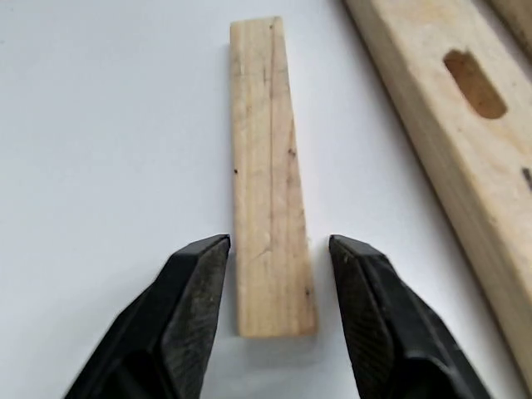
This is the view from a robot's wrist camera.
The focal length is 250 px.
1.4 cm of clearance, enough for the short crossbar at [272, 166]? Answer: no
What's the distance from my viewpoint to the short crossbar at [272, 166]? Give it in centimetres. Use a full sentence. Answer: From the lens, the short crossbar at [272, 166] is about 10.3 cm away.
